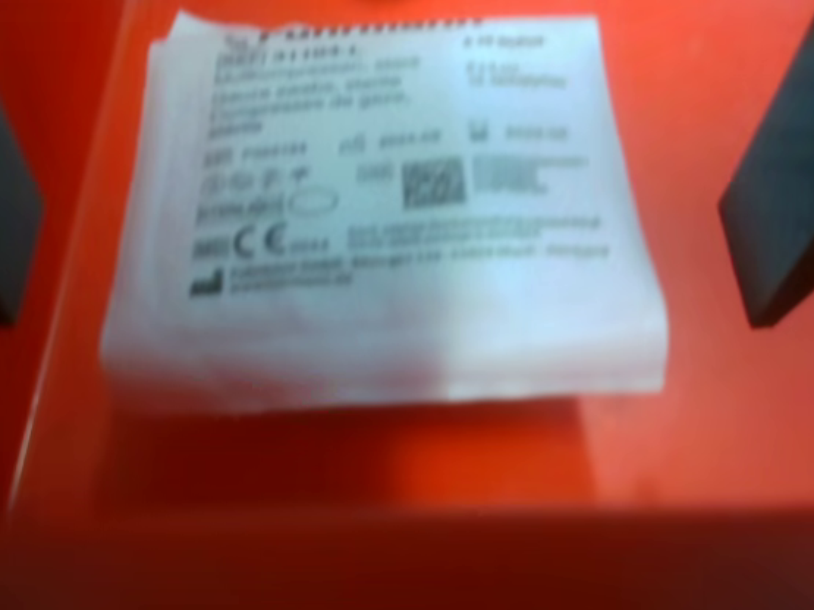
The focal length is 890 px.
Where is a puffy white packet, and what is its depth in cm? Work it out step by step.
Pixel: (379, 214)
Opposite edges: (128, 215), (635, 215)
Size in pixels = 635 - 128 = 507 px
Actual size ~ 6.9 cm
Distance from the camera = focal length * actual size / size in pixels = 890 * 6.9 / 507 = 12.1 cm
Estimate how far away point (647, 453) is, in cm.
12.8
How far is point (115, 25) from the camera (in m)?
0.189
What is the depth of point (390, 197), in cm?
11.9
